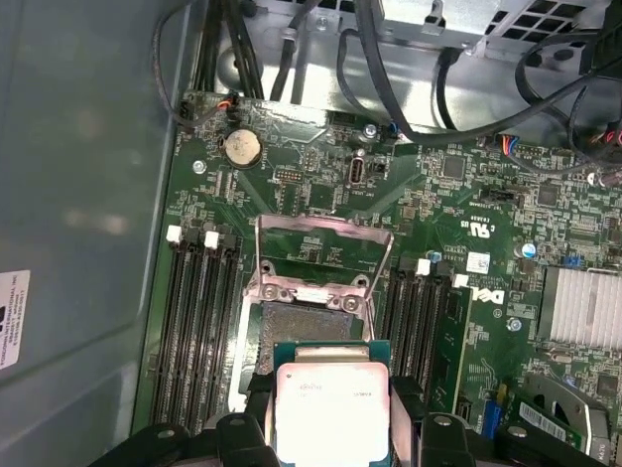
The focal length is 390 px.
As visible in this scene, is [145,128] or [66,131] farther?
[145,128]

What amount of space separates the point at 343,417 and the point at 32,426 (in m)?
0.112

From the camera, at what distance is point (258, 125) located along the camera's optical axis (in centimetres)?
23.1

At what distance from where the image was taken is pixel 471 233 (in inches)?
9.11

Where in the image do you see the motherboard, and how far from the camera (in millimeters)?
(301, 186), 230 millimeters

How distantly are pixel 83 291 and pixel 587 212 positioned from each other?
27.2 centimetres

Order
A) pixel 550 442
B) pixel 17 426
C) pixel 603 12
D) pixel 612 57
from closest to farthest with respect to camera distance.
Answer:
1. pixel 550 442
2. pixel 17 426
3. pixel 612 57
4. pixel 603 12

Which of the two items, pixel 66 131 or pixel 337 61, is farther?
pixel 337 61

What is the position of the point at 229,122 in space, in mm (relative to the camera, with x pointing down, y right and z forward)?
(-65, -48, 230)

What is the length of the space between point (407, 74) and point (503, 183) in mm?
90

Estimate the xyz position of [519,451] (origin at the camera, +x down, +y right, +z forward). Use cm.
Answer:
(5.4, 5.1, 9.5)

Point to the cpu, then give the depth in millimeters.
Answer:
(331,411), 142 millimeters

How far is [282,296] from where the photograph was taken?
0.737 ft

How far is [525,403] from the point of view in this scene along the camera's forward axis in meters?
0.197

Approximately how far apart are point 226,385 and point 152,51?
0.181m

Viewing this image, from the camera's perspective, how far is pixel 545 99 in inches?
8.52

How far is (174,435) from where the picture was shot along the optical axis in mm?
100

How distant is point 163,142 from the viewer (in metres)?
0.220

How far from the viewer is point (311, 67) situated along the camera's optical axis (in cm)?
24.7
